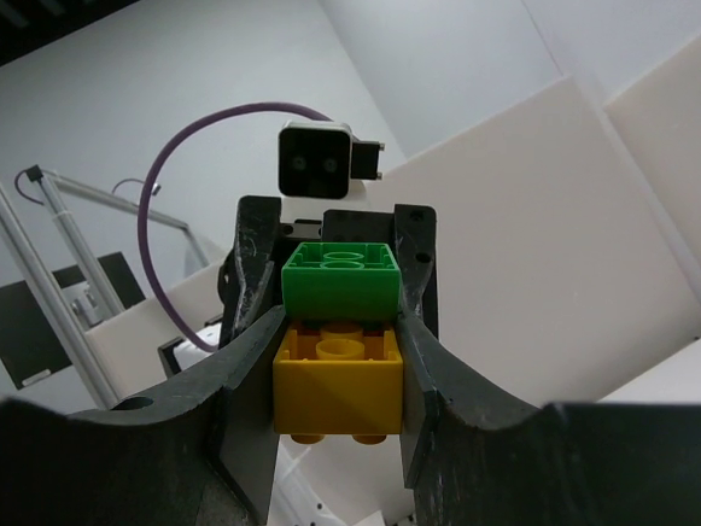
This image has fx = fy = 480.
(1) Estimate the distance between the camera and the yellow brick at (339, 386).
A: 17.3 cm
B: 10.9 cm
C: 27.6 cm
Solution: B
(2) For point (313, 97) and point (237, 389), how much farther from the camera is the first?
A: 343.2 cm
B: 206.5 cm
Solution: B
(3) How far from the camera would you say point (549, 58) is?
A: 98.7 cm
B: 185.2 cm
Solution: A
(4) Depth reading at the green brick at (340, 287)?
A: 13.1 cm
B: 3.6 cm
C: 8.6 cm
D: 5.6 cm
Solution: A
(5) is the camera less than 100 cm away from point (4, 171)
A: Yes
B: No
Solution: B
